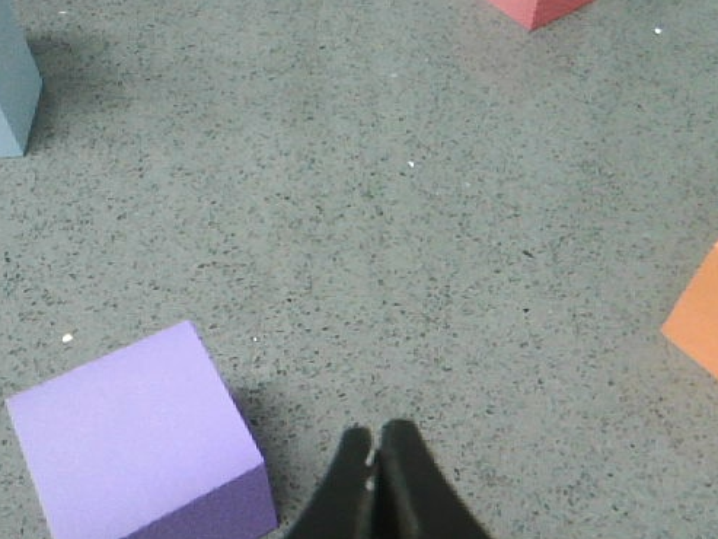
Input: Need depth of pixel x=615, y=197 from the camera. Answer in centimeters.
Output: 37.0 centimeters.
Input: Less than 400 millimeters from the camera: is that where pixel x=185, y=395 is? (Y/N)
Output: Y.
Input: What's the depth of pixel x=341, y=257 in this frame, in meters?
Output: 0.342 meters.
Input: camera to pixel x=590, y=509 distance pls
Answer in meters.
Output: 0.271 meters.
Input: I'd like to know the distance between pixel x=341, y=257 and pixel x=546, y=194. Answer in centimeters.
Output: 11.4 centimeters.
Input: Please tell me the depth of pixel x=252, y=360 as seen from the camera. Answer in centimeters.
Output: 30.7 centimeters.
